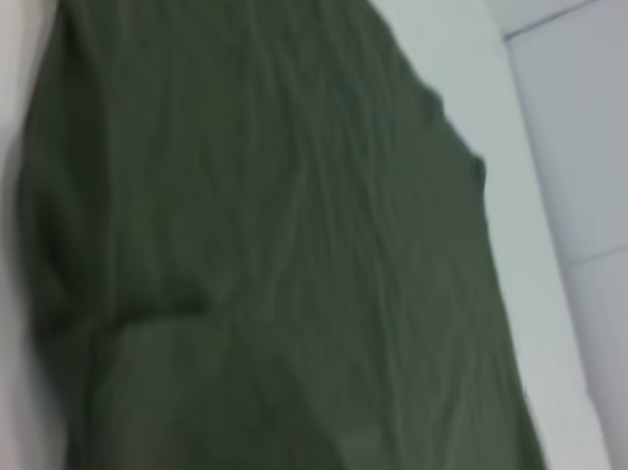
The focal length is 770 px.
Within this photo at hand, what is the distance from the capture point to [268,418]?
0.922ft

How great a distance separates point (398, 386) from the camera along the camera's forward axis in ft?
1.320

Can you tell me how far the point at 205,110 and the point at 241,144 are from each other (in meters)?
0.025

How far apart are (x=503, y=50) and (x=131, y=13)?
38.26 inches

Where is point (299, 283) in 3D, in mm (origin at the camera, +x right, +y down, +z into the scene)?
(-6, 21, 340)

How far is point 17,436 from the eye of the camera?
0.188 meters

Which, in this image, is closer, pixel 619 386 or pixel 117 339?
pixel 117 339

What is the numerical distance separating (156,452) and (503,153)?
2.493 feet

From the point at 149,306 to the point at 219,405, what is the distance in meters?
0.043

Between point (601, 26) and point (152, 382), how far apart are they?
1.030 m

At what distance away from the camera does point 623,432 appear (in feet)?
2.901

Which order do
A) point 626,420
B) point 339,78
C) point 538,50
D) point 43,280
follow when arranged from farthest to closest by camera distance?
point 538,50 → point 626,420 → point 339,78 → point 43,280

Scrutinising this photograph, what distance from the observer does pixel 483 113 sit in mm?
877

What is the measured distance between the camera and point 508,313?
0.684 metres

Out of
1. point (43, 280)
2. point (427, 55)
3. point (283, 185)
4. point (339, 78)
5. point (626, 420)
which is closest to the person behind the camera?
point (43, 280)

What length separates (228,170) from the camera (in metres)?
0.315

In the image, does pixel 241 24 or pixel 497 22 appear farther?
pixel 497 22

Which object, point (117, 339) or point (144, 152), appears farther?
point (144, 152)

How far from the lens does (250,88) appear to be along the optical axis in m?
0.361

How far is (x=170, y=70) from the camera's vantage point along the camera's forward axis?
0.984ft

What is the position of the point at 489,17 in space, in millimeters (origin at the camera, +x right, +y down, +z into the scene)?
(254, -317, 1164)

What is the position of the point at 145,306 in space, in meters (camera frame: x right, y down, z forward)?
(-0.052, 0.022, 0.237)
